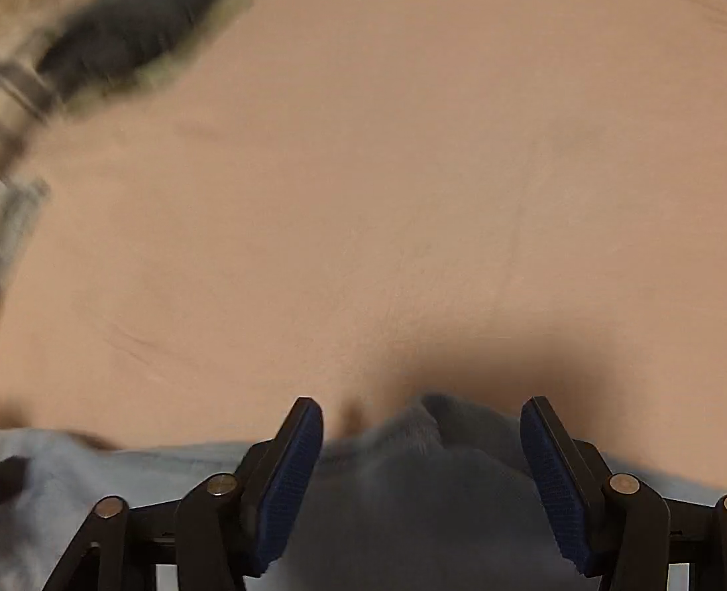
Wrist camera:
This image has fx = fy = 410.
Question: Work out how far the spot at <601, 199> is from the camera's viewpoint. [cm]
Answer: approx. 16.1 centimetres

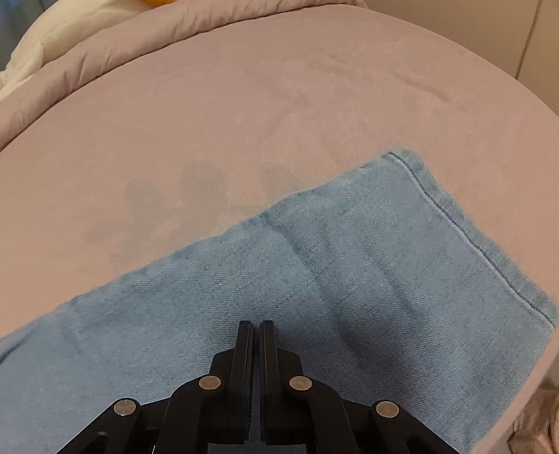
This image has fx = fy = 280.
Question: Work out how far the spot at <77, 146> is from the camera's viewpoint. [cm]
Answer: approx. 24.7 centimetres

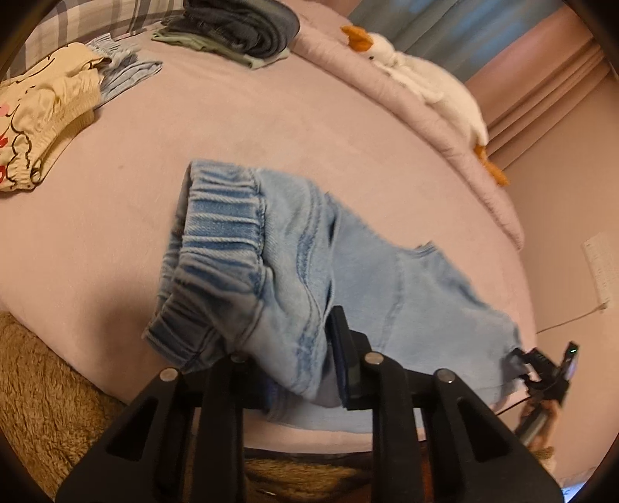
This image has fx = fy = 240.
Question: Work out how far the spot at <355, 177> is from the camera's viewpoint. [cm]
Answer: approx. 27.8 centimetres

